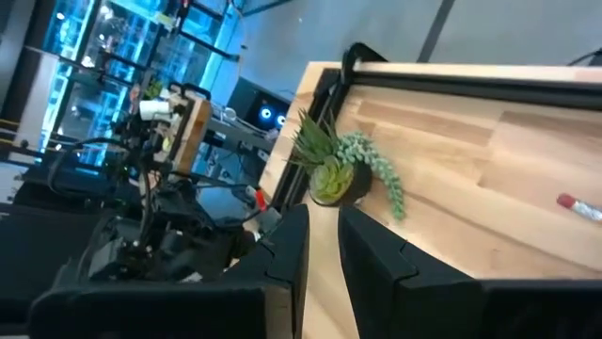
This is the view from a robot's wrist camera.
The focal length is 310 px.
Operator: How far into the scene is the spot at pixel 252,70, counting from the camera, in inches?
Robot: 132.9 in.
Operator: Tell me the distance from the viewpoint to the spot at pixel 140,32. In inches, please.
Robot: 147.9 in.
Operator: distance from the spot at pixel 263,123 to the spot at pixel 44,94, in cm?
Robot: 321.6 cm.
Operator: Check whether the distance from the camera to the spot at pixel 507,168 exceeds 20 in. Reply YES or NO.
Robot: NO.
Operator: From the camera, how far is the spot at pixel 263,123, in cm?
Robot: 202.1 cm.
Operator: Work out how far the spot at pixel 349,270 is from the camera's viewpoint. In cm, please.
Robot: 9.2 cm.
